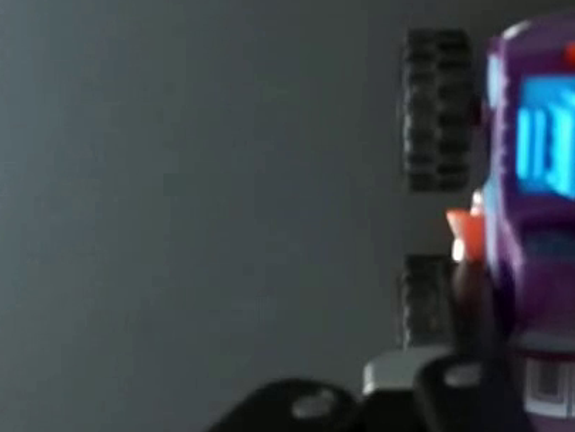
What's the distance from my viewpoint to point (24, 127)? I need it in millimeters. A rough figure will do. Just the number.
=> 209
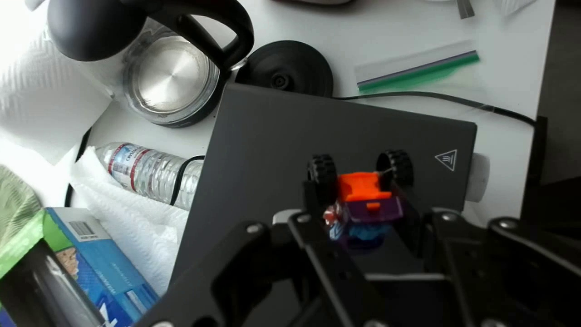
What's the distance from my viewpoint to point (87, 184)? I need it in millimeters. A rough figure will do. Just the number.
=> 474
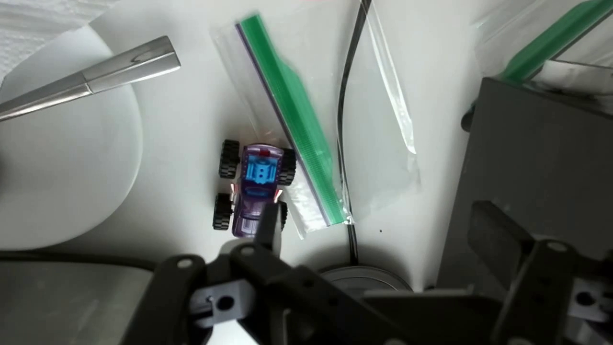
What's the distance from my viewpoint to the white plate at pixel (76, 163)? I need it in millimeters. A rough figure will do. Just the number.
=> 233
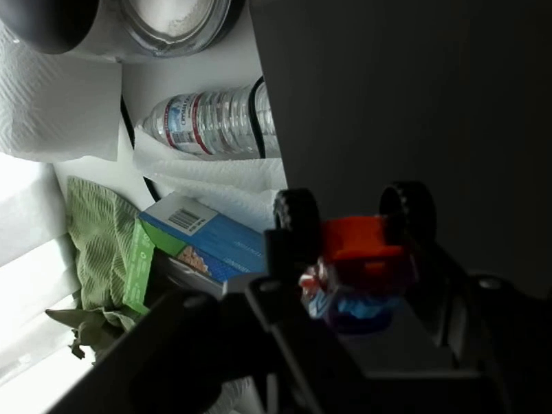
What's the distance from my viewpoint to the toy car at pixel (363, 245)? I need it in millimeters. A rough figure will do. Just the number.
=> 154
